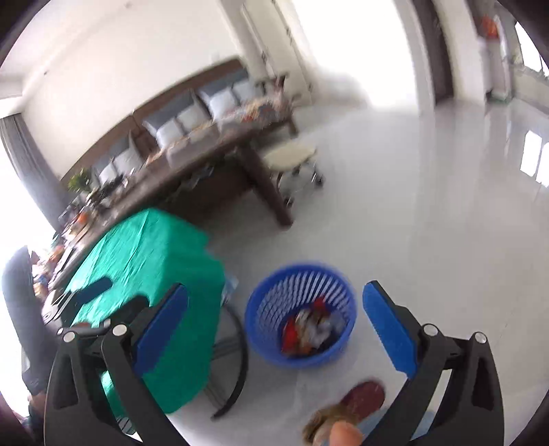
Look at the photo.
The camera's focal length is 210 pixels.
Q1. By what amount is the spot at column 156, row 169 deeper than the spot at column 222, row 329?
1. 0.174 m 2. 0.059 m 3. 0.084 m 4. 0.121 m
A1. 1

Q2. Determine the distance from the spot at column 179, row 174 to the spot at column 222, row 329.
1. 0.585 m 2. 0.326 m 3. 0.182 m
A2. 1

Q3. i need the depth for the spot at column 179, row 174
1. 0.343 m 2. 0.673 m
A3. 2

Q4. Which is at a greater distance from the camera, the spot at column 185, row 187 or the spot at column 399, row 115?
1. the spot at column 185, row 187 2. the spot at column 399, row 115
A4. 2

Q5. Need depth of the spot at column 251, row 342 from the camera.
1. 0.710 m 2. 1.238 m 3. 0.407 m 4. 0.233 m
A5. 3

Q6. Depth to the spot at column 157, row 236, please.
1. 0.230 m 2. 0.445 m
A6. 2

